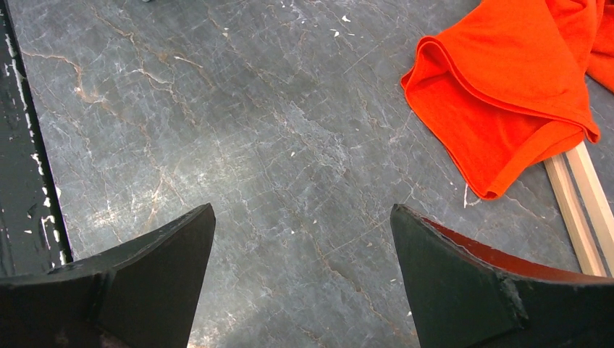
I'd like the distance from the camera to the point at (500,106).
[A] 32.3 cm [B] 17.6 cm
[A] 32.3 cm

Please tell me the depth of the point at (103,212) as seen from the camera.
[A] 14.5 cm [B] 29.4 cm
[B] 29.4 cm

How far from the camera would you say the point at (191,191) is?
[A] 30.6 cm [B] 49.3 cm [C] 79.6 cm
[A] 30.6 cm

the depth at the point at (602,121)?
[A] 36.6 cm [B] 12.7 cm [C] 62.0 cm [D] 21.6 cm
[A] 36.6 cm

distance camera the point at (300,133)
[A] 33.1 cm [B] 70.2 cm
[A] 33.1 cm

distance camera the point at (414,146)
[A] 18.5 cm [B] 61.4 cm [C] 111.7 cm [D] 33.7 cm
[D] 33.7 cm

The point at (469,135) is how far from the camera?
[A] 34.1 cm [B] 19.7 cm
[A] 34.1 cm

